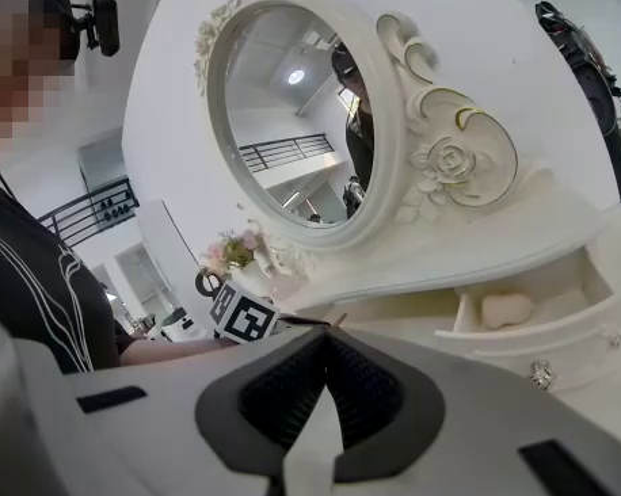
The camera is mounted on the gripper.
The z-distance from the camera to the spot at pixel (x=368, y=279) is 34.8 centimeters.
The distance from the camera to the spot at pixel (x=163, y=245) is 151.2 centimeters.
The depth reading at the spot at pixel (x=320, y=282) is 53.7 centimeters.
